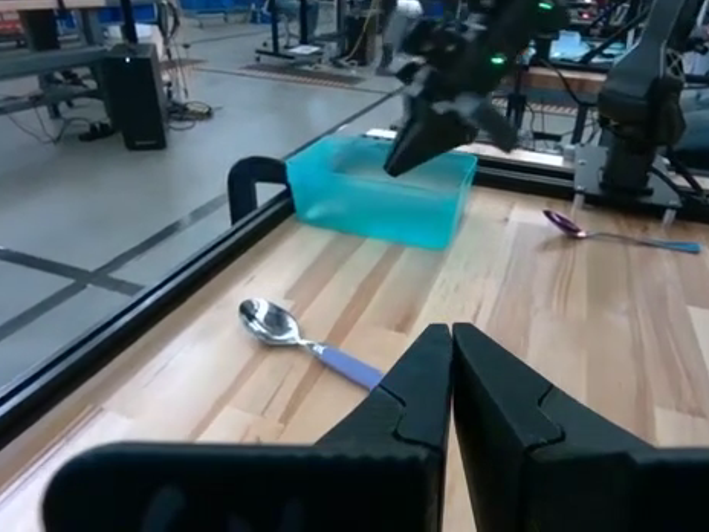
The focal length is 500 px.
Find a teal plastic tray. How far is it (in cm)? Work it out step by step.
Position in the image: (401, 210)
Edge pixels: (287, 173), (463, 204)
Apparent size = sqrt((463 - 287)**2 + (204 - 173)**2) = 179 px
Real size ~ 18.6 cm
Distance from the camera = focal length * real size / apparent size = 500 * 18.6 / 179 = 52.0 cm
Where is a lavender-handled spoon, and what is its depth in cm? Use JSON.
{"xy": [679, 246], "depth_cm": 54.2}
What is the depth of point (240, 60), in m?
5.119
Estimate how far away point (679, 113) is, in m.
0.555
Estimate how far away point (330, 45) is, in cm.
534.4
